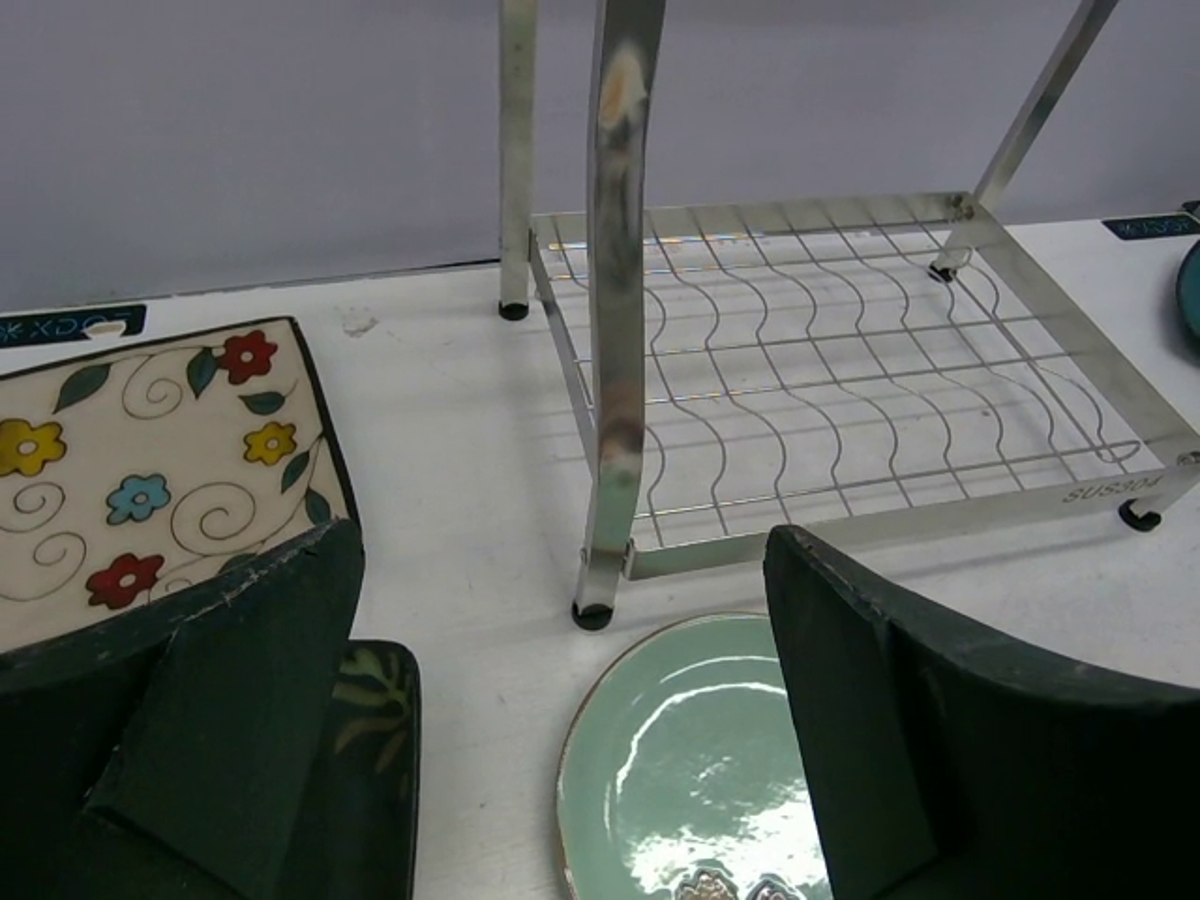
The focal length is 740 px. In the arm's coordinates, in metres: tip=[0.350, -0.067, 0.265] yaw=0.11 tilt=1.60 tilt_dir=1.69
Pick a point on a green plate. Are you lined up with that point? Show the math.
Green plate: pixel (694, 769)
Going straight down, the gripper lands at: (525, 847)
Offset right in the image ≈ 0.083 m
Offset up in the image ≈ 0.037 m
Image right, in the arm's axes = (cos(yaw), sin(yaw)) = (cos(0.11), sin(0.11)) = (0.994, 0.110)
Image up, in the arm's axes = (-sin(yaw), cos(yaw)) = (-0.110, 0.994)
Move = offset right × image right + offset up × image up = 0.083 × (0.994, 0.110) + 0.037 × (-0.110, 0.994) = (0.078, 0.046) m
Target = tip + move = (0.350, -0.067) + (0.078, 0.046) = (0.428, -0.021) m
Distance to move = √(0.078² + 0.046²) = 0.091 m
Lined up (within 0.02 m)? 0.091 ≥ 0.02, so no
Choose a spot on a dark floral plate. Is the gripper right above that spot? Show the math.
Dark floral plate: pixel (377, 752)
Going straight down, the gripper lands at: (525, 847)
Offset right in the image ≈ -0.072 m
Offset up in the image ≈ 0.033 m
Image right, in the arm's axes = (cos(yaw), sin(yaw)) = (cos(0.11), sin(0.11)) = (0.994, 0.110)
Image up, in the arm's axes = (-sin(yaw), cos(yaw)) = (-0.110, 0.994)
Move = offset right × image right + offset up × image up = -0.072 × (0.994, 0.110) + 0.033 × (-0.110, 0.994) = (-0.075, 0.025) m
Target = tip + move = (0.350, -0.067) + (-0.075, 0.025) = (0.275, -0.042) m
Distance to move = √((-0.075)² + 0.025²) = 0.079 m
Lined up (within 0.02 m)? 0.079 ≥ 0.02, so no
